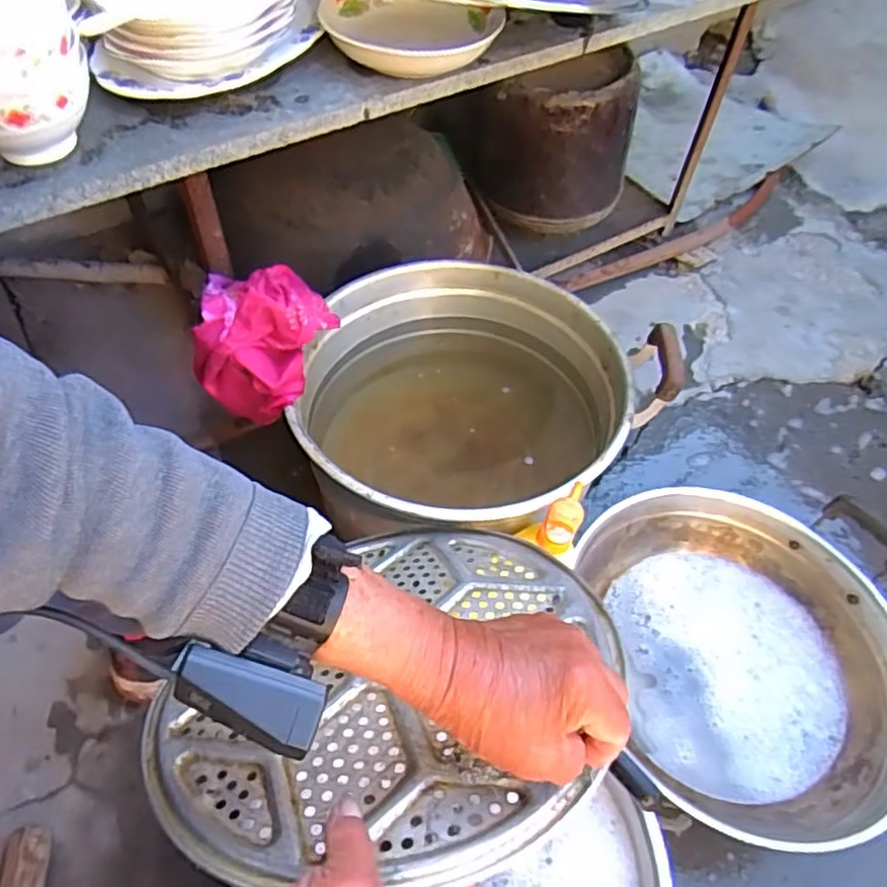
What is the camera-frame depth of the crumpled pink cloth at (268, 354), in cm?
70.1
